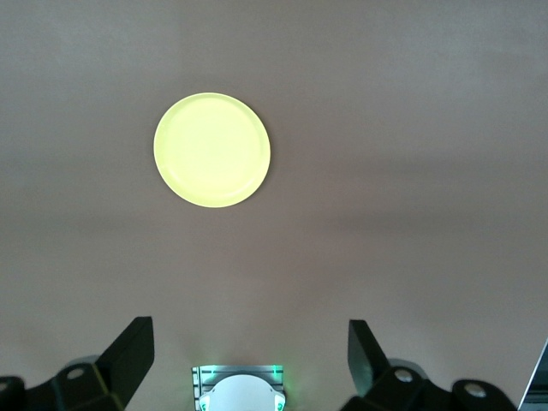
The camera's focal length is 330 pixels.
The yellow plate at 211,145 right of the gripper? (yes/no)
no
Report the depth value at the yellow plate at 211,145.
21.2 inches
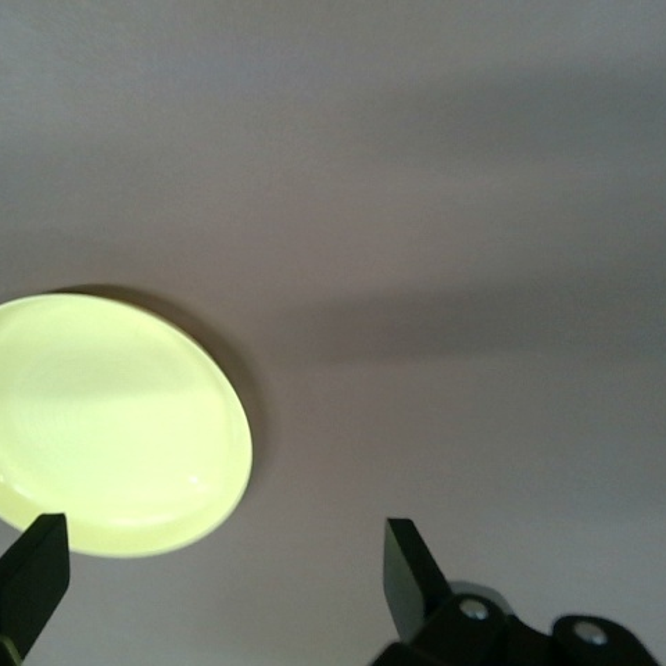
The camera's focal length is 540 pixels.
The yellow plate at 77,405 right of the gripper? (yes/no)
no
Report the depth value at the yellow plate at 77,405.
12.4 inches
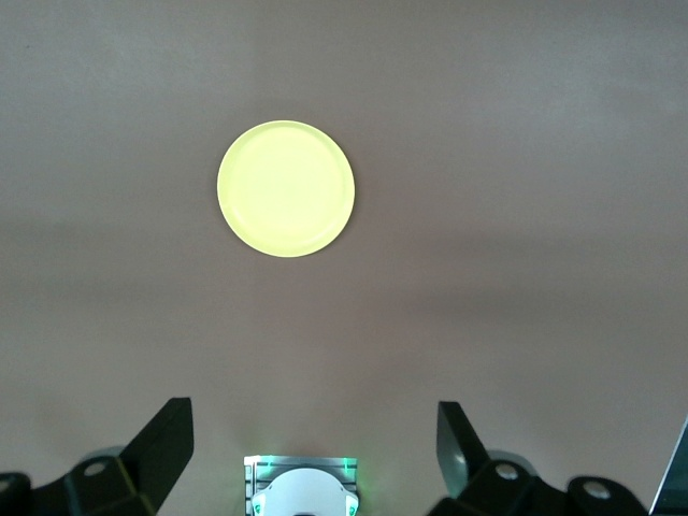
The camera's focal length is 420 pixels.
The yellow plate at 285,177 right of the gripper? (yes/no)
no
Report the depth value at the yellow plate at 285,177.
22.5 inches
